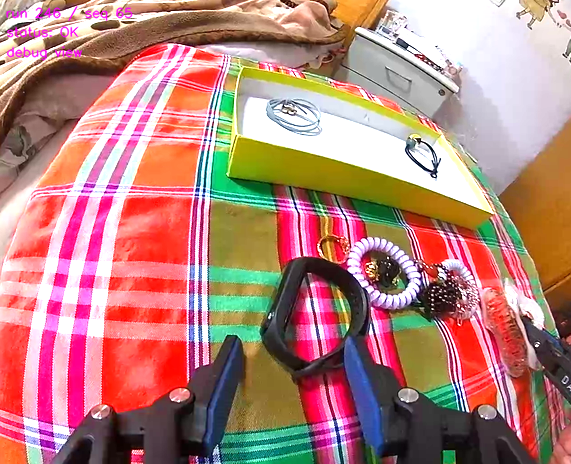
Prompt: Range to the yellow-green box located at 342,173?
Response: 0.193m.

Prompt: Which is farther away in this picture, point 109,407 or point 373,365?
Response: Point 373,365.

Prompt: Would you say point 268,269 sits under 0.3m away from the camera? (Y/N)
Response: Y.

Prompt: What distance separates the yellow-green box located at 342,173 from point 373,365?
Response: 0.139m.

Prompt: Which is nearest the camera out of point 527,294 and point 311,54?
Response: Point 527,294.

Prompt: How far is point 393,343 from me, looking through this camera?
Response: 0.149m.

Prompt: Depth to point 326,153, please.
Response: 0.245m.

